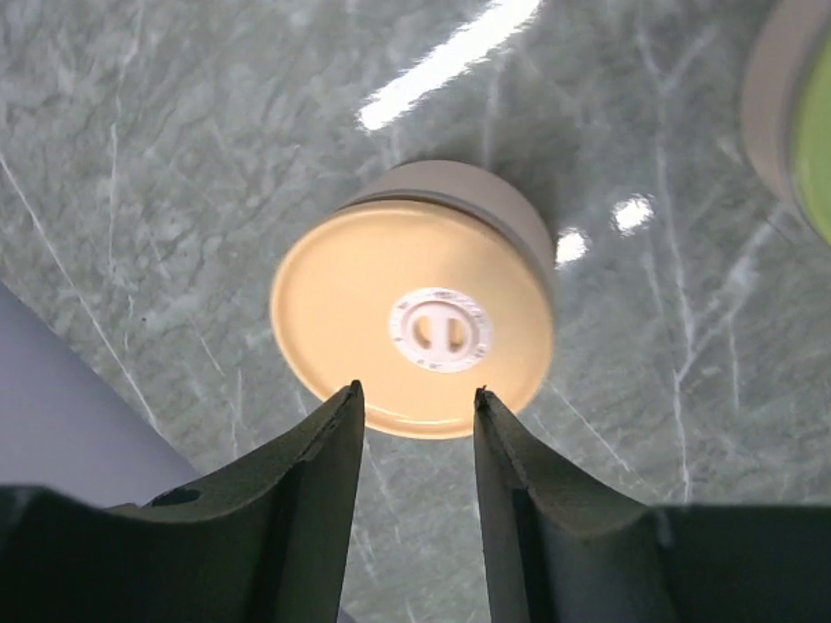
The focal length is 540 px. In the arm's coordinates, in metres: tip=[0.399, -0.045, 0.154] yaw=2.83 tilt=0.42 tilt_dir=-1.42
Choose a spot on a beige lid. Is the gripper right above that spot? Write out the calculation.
Beige lid: pixel (406, 297)
Spot straight below the gripper: (462, 295)
Gap right in the picture ≈ -0.023 m
Gap up in the picture ≈ -0.004 m
Picture right, in the arm's axes = (cos(yaw), sin(yaw)) = (cos(2.83), sin(2.83)) = (-0.952, 0.307)
Picture up, in the arm's axes = (-sin(yaw), cos(yaw)) = (-0.307, -0.952)
Move = gap right * picture right + gap up * picture up = -0.023 * (-0.952, 0.307) + (-0.004) * (-0.307, -0.952) = (0.023, -0.003) m
New position = tip + move = (0.399, -0.045) + (0.023, -0.003) = (0.422, -0.048) m
Distance to move = sqrt(0.023^2 + (-0.003)^2) = 0.023 m
Lined up (within 0.02 m)? 0.023 >= 0.02, so no
